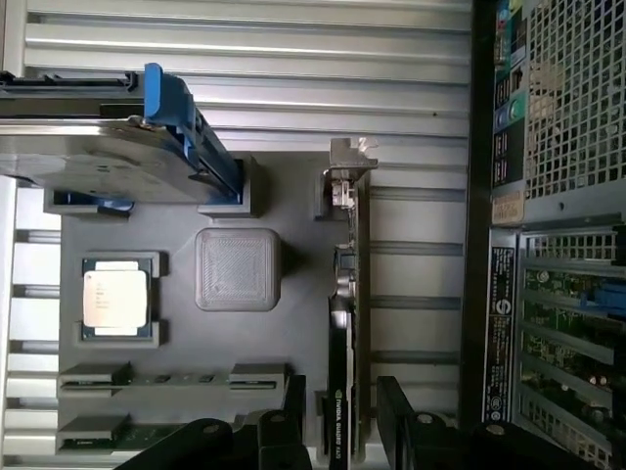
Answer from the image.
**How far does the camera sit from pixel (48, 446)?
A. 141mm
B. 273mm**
B

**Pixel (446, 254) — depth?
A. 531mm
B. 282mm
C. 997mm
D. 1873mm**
B

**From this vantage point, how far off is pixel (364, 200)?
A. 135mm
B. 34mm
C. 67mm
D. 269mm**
D

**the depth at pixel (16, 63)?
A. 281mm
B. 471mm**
A

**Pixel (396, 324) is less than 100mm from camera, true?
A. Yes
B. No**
B

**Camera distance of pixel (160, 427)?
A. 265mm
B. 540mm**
A

